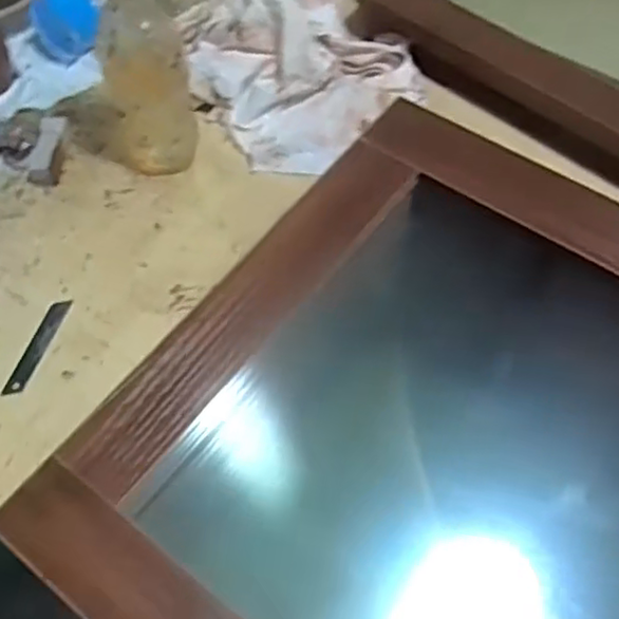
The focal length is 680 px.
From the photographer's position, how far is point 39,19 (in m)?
0.761

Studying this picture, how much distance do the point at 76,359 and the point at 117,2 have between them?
0.287 m

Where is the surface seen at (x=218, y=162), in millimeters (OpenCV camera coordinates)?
(-92, -145, 688)

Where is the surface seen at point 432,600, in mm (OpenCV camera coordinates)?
(107, 254, 582)

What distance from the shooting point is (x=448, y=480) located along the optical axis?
59.4 cm

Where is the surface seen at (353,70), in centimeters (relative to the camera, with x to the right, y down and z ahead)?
(4.2, -23.9, 71.9)

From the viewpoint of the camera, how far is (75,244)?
25.19 inches

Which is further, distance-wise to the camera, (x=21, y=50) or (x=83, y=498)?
(x=21, y=50)

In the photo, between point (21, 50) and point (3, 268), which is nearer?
point (3, 268)

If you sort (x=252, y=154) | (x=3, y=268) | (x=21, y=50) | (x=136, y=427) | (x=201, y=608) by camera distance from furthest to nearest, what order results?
(x=21, y=50), (x=252, y=154), (x=3, y=268), (x=136, y=427), (x=201, y=608)

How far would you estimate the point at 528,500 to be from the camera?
56.4 centimetres

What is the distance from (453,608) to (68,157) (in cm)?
56.6

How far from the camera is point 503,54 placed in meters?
0.708

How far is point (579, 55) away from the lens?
43.34 inches

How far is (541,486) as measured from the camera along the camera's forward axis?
56.0 centimetres

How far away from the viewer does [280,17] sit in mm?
670

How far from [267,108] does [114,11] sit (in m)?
0.197

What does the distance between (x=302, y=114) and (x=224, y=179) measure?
0.095m

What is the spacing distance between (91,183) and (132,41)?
162 millimetres

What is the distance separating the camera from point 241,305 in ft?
1.211

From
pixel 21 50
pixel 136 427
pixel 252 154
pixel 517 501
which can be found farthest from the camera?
pixel 21 50

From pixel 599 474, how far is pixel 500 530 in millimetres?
94
